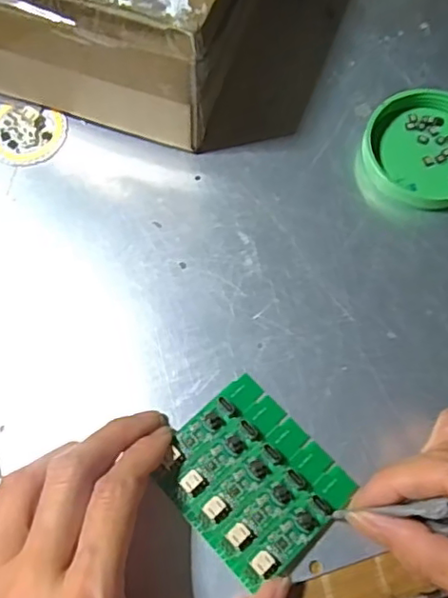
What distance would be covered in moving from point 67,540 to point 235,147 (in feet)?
0.687

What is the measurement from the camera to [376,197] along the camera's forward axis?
0.994 ft

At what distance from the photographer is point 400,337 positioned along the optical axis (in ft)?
0.924

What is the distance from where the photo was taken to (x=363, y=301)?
0.941 ft

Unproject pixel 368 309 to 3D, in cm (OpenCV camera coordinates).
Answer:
(6.9, 0.5, 28.5)

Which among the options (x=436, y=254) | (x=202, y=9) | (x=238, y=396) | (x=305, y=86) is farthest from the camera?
(x=305, y=86)

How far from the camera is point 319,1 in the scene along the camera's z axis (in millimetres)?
349

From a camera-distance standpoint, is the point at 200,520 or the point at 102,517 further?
the point at 200,520

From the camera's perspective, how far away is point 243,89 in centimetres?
32.9

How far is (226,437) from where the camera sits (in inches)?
10.21

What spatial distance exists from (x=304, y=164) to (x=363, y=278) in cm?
7.0

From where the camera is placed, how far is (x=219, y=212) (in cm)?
30.2

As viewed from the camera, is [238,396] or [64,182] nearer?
[238,396]

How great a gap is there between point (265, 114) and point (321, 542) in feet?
0.711

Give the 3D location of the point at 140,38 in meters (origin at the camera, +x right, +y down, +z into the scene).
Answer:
(-0.036, -0.113, 0.253)

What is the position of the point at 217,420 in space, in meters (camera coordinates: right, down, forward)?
(-0.003, 0.054, 0.262)

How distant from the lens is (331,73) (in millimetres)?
333

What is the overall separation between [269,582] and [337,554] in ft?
0.109

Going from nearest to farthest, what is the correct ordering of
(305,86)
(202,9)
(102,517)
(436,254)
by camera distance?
(102,517) < (202,9) < (436,254) < (305,86)

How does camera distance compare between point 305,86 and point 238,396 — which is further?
point 305,86

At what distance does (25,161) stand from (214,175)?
0.104m

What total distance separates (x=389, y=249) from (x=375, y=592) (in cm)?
15.5

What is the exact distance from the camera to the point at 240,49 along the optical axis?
337 mm
